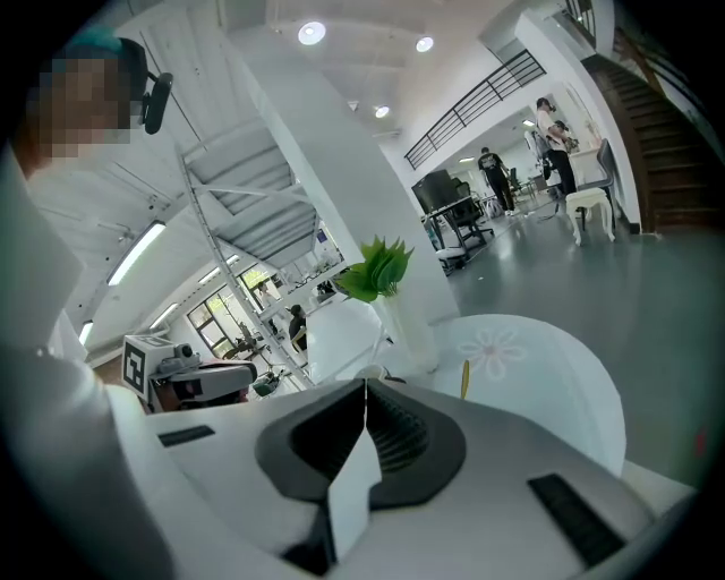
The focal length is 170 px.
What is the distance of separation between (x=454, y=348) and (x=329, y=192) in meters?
0.542

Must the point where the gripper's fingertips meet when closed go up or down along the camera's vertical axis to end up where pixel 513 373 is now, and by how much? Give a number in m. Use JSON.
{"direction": "down", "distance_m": 0.097}

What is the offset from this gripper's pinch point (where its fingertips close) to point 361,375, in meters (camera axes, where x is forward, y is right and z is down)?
(0.288, 0.000, 0.149)

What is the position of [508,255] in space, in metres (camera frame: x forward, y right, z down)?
(1.598, 1.634, -0.429)

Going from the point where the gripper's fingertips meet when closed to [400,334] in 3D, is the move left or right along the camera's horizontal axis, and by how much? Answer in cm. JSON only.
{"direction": "right", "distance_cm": 7.9}

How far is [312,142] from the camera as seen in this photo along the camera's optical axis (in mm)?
409

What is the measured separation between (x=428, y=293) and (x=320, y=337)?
3.392ft

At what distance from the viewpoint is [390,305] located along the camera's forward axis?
327mm

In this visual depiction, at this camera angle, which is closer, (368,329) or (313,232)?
(368,329)

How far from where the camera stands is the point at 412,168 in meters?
5.363

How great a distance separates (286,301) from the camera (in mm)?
675

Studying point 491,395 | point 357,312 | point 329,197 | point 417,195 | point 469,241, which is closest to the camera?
point 491,395

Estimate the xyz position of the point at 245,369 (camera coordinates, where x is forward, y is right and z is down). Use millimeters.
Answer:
(164, -138, 89)

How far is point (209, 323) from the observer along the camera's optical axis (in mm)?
3981

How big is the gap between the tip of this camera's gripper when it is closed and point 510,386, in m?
0.312

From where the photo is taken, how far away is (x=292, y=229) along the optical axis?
116.8 centimetres

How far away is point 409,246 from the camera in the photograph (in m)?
0.534

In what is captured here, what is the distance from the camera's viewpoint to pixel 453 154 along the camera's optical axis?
4.033 metres

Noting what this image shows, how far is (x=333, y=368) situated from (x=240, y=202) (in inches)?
52.59

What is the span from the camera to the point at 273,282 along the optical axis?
14.468 feet

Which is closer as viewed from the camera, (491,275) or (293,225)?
(293,225)

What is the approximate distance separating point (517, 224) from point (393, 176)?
313.4cm

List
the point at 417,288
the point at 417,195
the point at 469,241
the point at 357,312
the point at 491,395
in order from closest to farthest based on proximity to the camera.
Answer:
the point at 491,395 < the point at 417,288 < the point at 357,312 < the point at 417,195 < the point at 469,241

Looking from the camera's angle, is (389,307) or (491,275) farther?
(491,275)

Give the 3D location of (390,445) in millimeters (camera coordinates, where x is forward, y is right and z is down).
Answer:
(74, 14, 83)

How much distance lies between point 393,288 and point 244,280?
5.320 metres

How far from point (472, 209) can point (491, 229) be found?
0.475 meters
